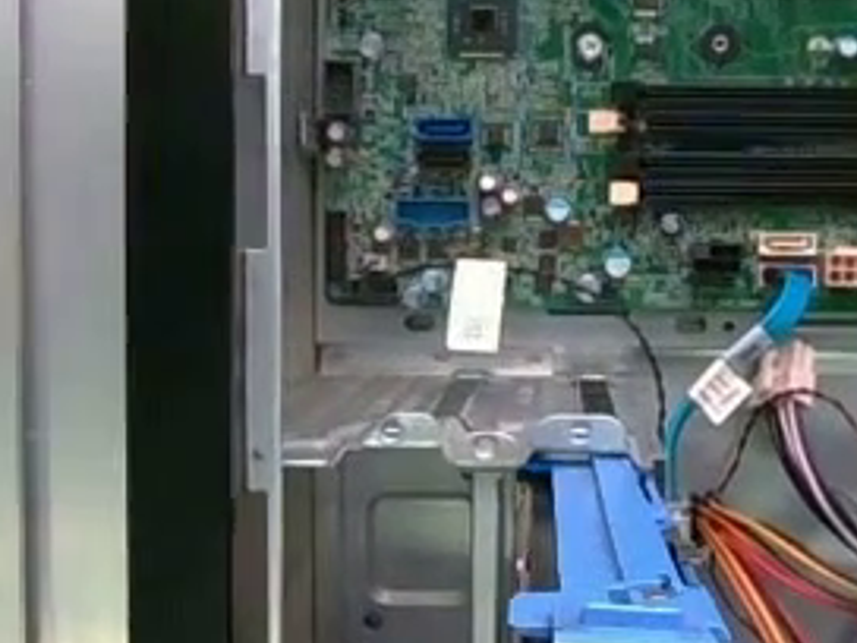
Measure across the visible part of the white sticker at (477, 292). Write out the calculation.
Actual span: about 2.5 cm
Edge pixels: (472, 352), (480, 258)
Apparent span = sqrt((480 - 472)^2 + (352 - 258)^2) = 94 px
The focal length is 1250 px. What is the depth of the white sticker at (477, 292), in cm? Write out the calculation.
Depth = focal length * actual span / apparent span = 1250 * 2.5 / 94 = 33.2 cm
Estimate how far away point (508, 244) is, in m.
0.376
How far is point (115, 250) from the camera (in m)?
0.399
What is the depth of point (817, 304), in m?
0.377
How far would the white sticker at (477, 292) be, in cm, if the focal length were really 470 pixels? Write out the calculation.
Depth = focal length * actual span / apparent span = 470 * 2.5 / 94 = 12.5 cm
